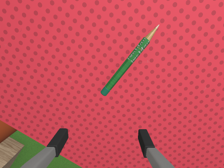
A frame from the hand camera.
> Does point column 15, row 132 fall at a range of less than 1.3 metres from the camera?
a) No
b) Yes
b
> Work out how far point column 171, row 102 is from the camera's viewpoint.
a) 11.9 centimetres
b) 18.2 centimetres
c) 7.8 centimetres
b
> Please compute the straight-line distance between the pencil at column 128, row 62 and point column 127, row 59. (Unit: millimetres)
5 millimetres.
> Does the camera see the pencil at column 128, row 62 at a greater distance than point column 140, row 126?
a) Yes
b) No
b
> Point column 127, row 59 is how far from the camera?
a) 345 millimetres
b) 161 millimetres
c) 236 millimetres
b
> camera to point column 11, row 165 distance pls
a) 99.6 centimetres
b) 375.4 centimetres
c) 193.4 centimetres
a
